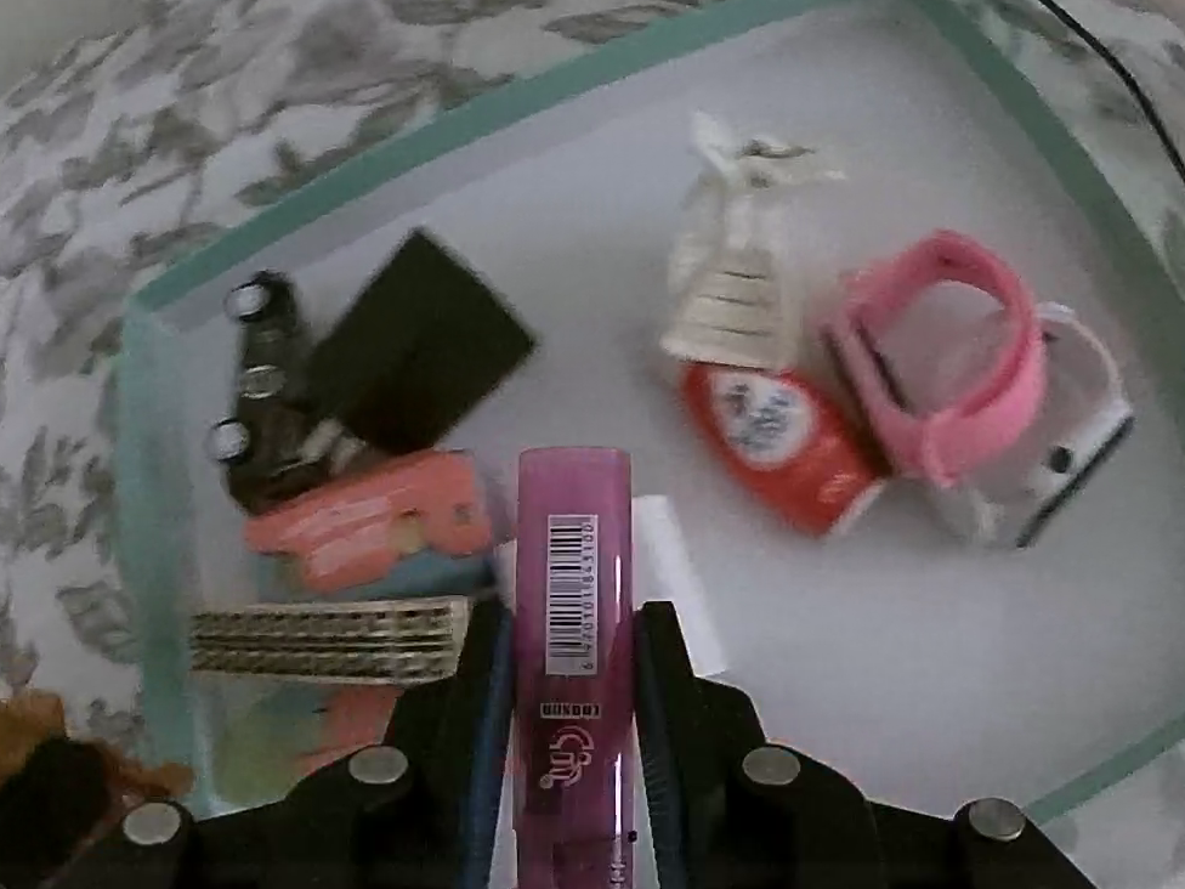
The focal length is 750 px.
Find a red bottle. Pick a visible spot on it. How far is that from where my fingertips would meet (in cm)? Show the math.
Where the fingertips would meet: pixel (569, 634), depth ≈ 12.9 cm
Red bottle: pixel (789, 445), depth ≈ 16.1 cm
Ahead = object depth - fingertip depth = 16.1 - 12.9 = 3.2 cm
Right of the fingertips ≈ 4.9 cm
Down from the fingertips ≈ -3.3 cm
Total distance = √(ahead² + right² + down²) = √(3.2² + 4.9² + (-3.3)²) = 6.7 cm
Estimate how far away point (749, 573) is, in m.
0.174
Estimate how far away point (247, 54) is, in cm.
30.8
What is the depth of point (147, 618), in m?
0.189
